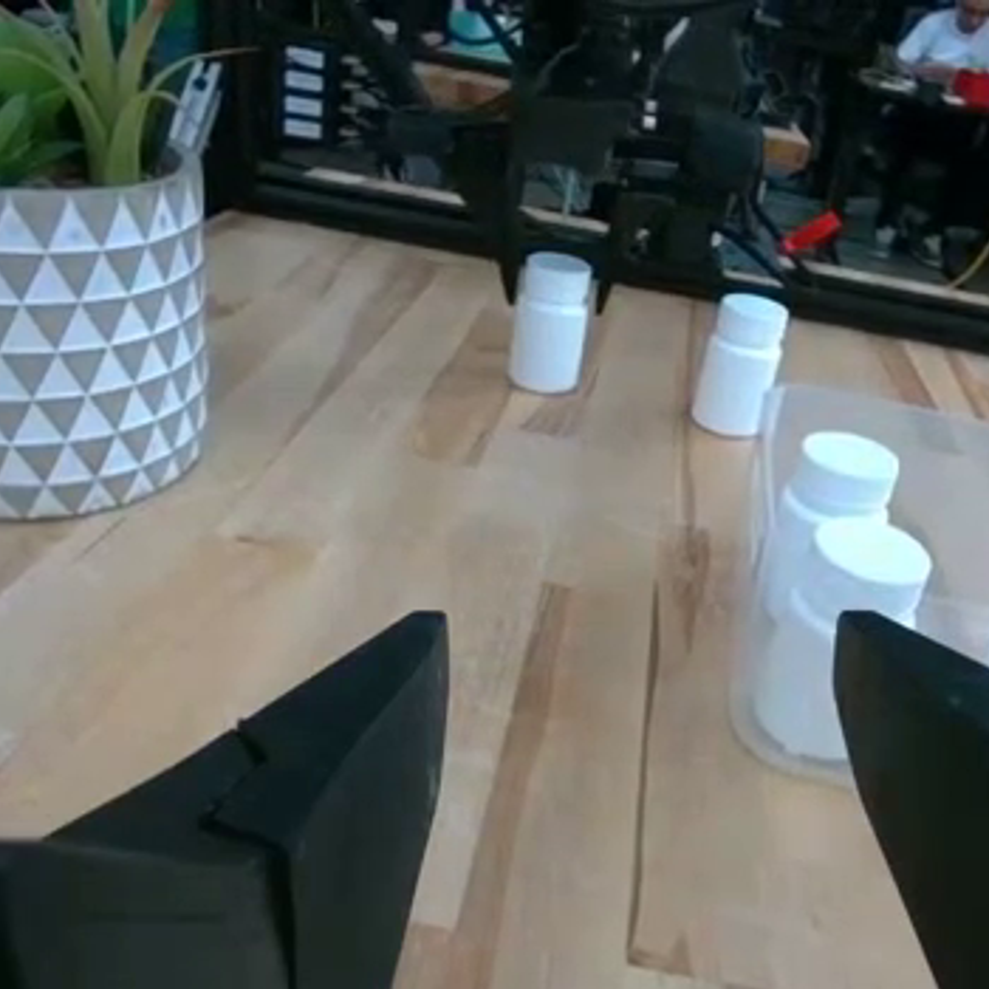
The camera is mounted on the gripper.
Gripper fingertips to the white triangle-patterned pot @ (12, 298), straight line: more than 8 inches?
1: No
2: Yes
2
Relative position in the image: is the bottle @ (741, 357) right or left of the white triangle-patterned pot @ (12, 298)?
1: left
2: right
2
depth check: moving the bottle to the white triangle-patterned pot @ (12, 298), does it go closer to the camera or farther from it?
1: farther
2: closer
2
